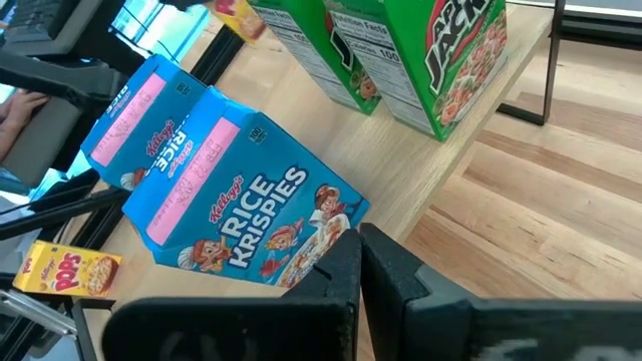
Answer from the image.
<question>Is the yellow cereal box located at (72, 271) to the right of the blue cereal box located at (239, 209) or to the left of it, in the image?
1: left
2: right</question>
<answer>1: left</answer>
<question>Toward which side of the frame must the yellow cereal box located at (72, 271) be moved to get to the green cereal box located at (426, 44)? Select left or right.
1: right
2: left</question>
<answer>1: right</answer>
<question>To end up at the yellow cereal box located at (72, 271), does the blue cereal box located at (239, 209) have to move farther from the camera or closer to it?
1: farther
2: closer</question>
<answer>1: farther</answer>
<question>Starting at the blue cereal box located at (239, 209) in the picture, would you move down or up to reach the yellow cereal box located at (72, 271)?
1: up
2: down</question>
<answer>2: down</answer>
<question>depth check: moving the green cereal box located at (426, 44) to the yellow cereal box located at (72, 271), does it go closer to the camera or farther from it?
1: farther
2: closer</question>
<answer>1: farther</answer>
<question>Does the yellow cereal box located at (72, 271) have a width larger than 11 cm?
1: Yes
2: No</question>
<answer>2: No</answer>
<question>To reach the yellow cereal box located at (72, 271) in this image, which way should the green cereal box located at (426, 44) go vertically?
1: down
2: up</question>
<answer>1: down</answer>
